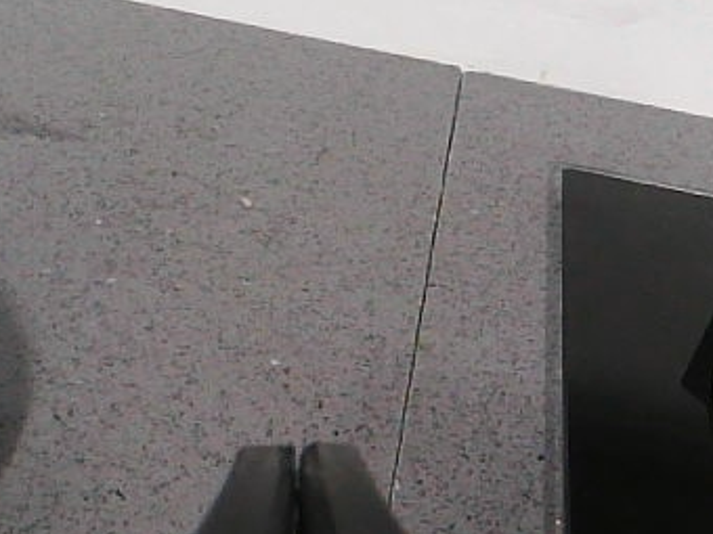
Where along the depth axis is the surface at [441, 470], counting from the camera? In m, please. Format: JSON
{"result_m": 0.371}
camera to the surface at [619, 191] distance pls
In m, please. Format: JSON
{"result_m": 0.548}
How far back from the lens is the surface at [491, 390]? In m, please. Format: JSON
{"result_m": 0.411}
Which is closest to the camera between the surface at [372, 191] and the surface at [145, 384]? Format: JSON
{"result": "surface at [145, 384]"}
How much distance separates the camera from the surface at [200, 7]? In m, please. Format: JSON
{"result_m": 0.646}
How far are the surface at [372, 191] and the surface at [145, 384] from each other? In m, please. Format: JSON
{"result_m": 0.184}
